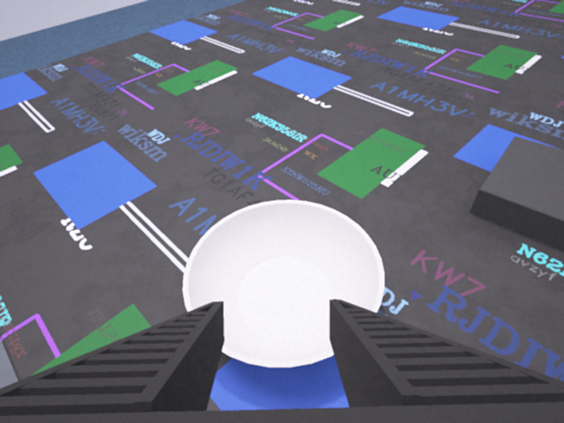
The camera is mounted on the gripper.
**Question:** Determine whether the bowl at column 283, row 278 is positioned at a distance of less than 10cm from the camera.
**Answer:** No.

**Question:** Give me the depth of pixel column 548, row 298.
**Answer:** 24.1cm.

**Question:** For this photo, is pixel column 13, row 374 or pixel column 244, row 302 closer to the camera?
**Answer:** Pixel column 244, row 302.

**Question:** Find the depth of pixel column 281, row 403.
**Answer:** 20.4cm.

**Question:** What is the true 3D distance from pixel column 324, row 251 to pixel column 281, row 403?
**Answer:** 10.5cm.

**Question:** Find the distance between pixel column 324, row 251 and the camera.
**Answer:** 26.6cm.

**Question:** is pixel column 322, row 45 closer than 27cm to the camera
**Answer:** No.

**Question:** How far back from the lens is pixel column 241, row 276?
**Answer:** 26.1cm.

